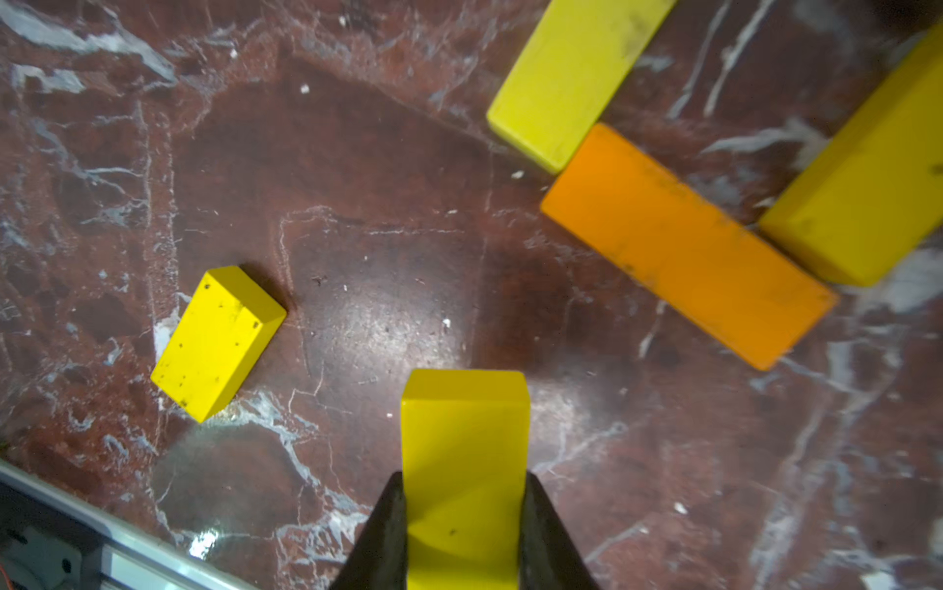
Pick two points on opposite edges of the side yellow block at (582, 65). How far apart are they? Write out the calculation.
Physical span ≈ 2.8 cm
Opposite edges: (533, 33), (616, 88)
Span in pixels = √((616 - 533)² + (88 - 33)²) = 100 px
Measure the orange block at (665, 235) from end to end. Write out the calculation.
Physical span ≈ 8.7 cm
Opposite edges: (568, 164), (801, 335)
Span in pixels = √((801 - 568)² + (335 - 164)²) = 289 px
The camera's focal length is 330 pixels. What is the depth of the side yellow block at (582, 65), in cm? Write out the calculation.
Distance = focal length × physical span / span in pixels = 330 × 2.8 / 100 = 9.2 cm
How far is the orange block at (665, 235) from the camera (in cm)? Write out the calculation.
Distance = focal length × physical span / span in pixels = 330 × 8.7 / 289 = 9.9 cm
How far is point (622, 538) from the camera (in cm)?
14.2
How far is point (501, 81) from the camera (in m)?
0.113
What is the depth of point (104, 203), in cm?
14.9
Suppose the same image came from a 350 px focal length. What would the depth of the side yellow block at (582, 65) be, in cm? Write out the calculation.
Distance = focal length × physical span / span in pixels = 350 × 2.8 / 100 = 9.8 cm
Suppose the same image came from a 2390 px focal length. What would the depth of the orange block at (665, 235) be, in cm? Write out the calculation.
Distance = focal length × physical span / span in pixels = 2390 × 8.7 / 289 = 71.9 cm
